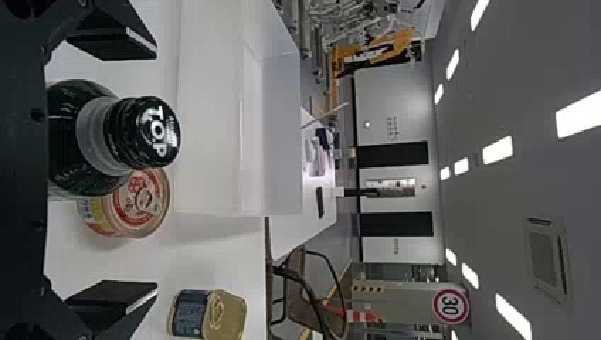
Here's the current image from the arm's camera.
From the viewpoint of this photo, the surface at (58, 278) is 22.7 centimetres away.
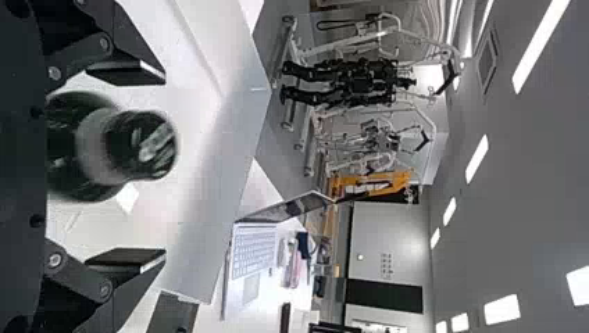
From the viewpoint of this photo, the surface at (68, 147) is 12.3 centimetres away.
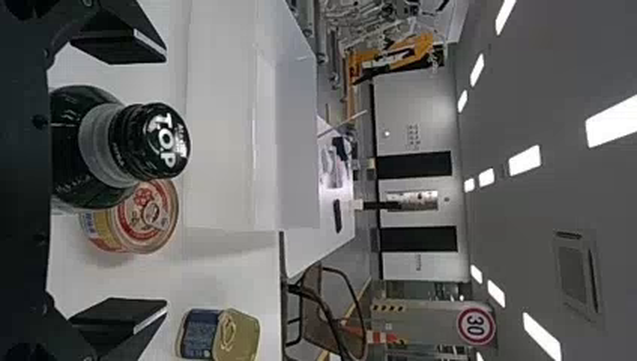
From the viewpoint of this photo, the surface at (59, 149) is 12.8 centimetres away.
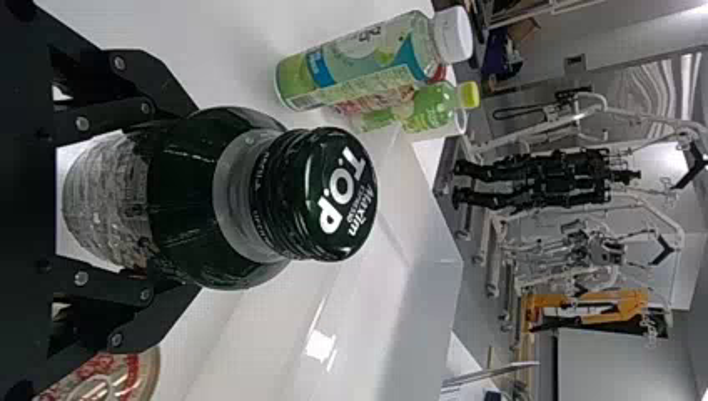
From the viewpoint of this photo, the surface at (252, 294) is 28.7 centimetres away.
